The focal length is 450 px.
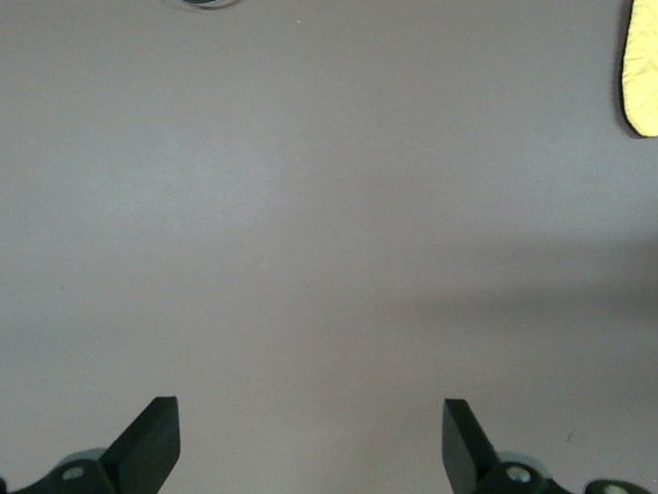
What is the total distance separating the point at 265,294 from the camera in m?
0.622

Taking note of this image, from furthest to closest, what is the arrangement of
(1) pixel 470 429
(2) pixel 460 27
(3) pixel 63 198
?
1. (3) pixel 63 198
2. (2) pixel 460 27
3. (1) pixel 470 429

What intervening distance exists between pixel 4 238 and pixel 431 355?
0.619m

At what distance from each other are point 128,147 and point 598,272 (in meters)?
0.662

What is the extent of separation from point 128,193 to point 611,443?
764 mm

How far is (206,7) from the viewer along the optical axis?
0.593m

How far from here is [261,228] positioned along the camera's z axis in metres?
0.614

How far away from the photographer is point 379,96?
1.947 feet

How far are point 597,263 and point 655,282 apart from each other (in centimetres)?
8.6

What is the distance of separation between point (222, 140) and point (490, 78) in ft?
1.196

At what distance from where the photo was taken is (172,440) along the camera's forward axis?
0.147 metres

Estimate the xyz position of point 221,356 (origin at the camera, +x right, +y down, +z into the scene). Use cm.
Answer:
(-15.2, 15.5, 63.2)

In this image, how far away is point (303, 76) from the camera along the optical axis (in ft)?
1.954

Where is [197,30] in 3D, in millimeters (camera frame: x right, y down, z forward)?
(-173, -285, 596)

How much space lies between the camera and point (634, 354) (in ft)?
1.997

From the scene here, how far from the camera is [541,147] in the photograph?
23.25 inches

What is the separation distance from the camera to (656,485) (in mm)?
623

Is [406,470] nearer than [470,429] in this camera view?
No

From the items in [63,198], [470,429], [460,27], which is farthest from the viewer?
[63,198]

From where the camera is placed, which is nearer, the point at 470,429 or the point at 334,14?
the point at 470,429

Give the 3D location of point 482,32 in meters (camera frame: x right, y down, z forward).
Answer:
(0.201, -0.279, 0.582)

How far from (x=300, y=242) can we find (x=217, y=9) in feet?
1.060

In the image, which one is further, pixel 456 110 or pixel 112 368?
pixel 112 368
